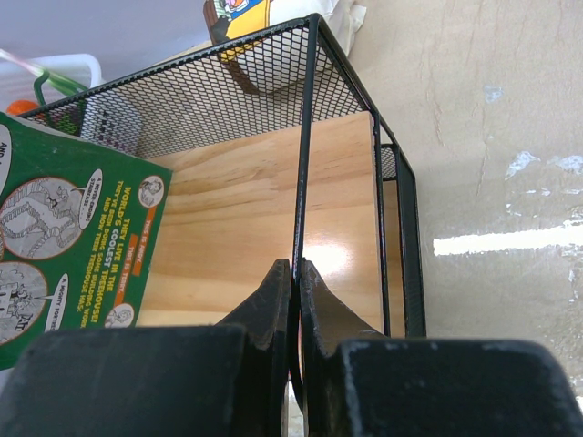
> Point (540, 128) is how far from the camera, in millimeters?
313 millimeters
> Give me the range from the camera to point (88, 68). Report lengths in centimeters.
44.9 centimeters
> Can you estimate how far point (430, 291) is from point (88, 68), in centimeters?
48.2 centimeters
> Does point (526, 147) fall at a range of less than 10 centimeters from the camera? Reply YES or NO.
NO
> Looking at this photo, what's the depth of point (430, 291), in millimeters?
334 millimeters
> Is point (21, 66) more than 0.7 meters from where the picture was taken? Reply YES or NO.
NO
